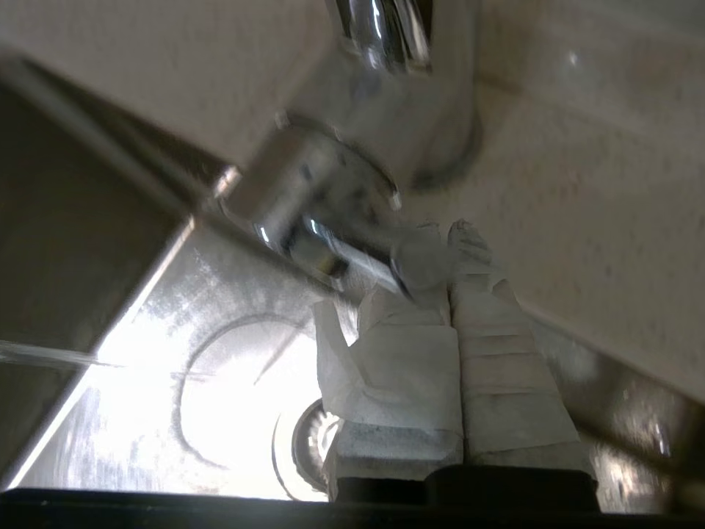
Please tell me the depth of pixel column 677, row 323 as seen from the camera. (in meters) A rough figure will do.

Its depth is about 0.17 m.

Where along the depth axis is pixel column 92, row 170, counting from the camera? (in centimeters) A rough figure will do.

Somewhere near 36 cm.

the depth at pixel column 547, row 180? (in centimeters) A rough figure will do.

The depth is 20 cm.

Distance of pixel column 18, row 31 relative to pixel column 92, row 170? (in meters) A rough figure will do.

They're about 0.10 m apart.

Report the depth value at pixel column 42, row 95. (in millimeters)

Estimated at 305 mm.

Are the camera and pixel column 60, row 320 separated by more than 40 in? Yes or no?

no

